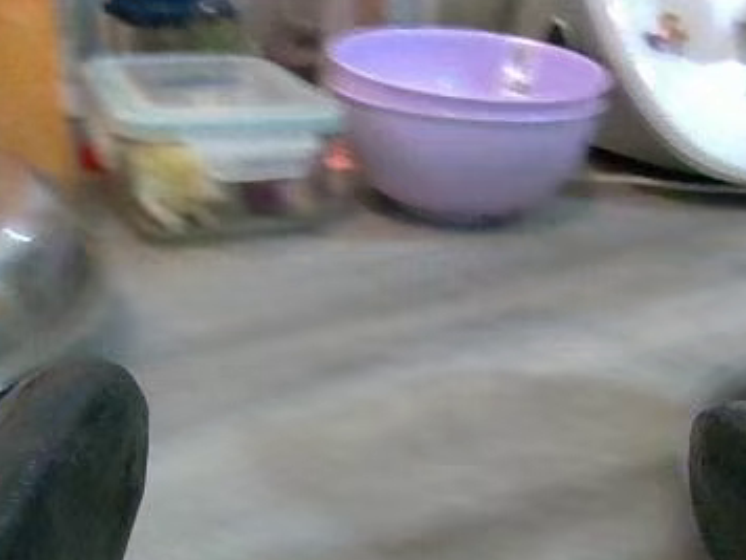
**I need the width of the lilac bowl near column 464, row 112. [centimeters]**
12.0

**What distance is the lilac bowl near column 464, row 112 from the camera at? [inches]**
15.0

